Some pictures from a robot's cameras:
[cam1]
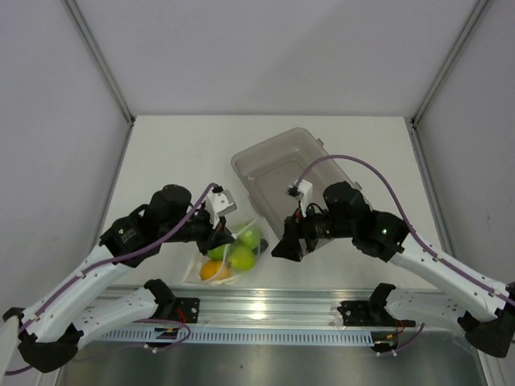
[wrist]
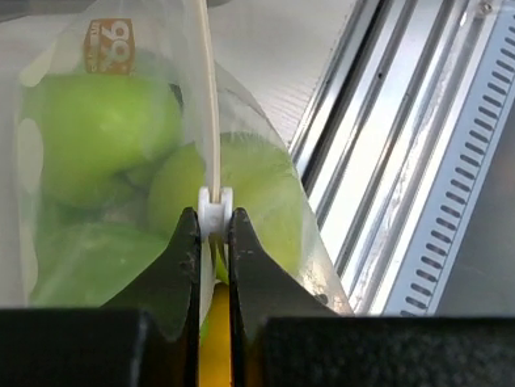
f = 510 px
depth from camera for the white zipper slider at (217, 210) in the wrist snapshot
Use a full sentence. In camera coordinates, the white zipper slider at (217, 210) in the wrist snapshot has a depth of 5.4 inches.
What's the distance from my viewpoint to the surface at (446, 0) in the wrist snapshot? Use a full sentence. The image puts the surface at (446, 0) in the wrist snapshot at a depth of 16.9 inches.
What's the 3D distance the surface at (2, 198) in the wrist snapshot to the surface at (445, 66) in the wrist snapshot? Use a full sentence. A string stretched from the surface at (2, 198) in the wrist snapshot to the surface at (445, 66) in the wrist snapshot would measure 14.1 inches.
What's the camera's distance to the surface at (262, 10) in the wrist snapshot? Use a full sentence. Measured from the camera, the surface at (262, 10) in the wrist snapshot is 15.6 inches away.
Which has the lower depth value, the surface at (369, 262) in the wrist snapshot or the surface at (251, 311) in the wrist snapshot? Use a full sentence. Out of the surface at (369, 262) in the wrist snapshot and the surface at (251, 311) in the wrist snapshot, closest to the camera is the surface at (251, 311) in the wrist snapshot.
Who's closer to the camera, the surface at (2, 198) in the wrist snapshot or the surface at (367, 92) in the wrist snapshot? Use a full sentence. Between the surface at (2, 198) in the wrist snapshot and the surface at (367, 92) in the wrist snapshot, the lens is nearest to the surface at (2, 198) in the wrist snapshot.
